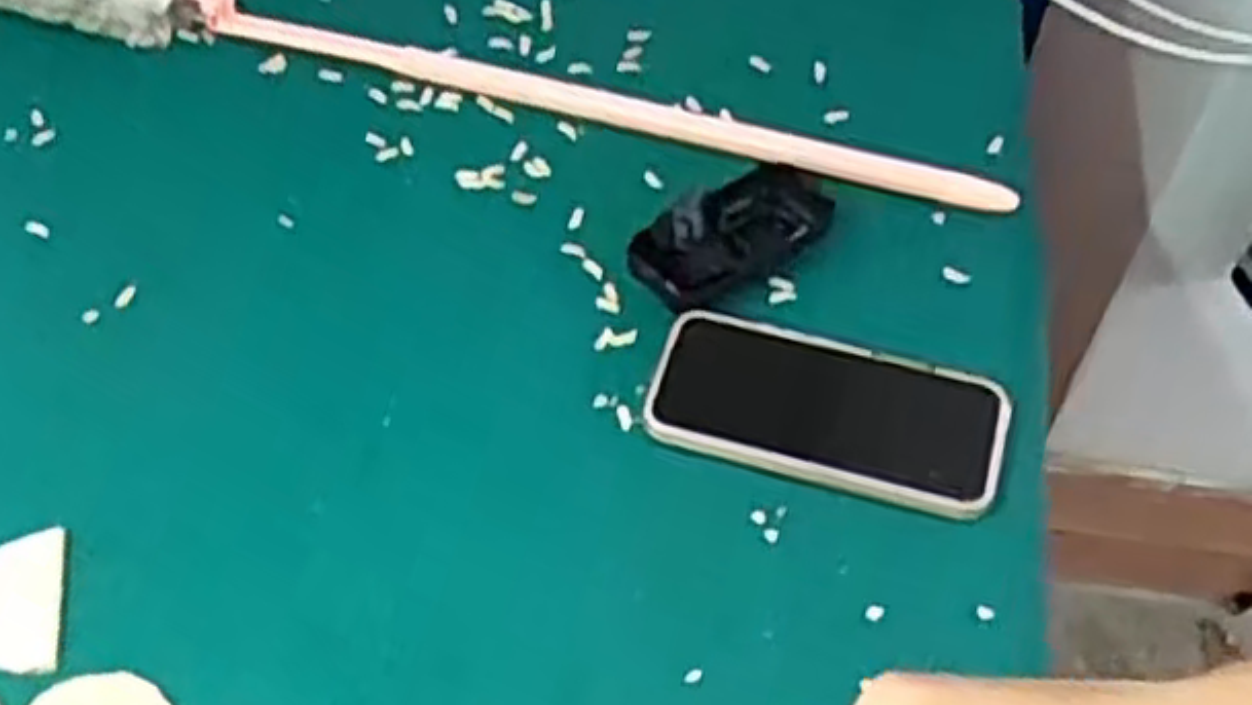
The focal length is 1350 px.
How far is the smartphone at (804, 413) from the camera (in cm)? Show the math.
Edge pixels: (654, 371), (1004, 457)
True span parallel to the image plane: about 17.2 cm
Span in pixels = sqrt((1004 - 654)^2 + (457 - 371)^2) = 360 px
Distance from the camera = focal length * true span / span in pixels = 1350 * 17.2 / 360 = 64.5 cm
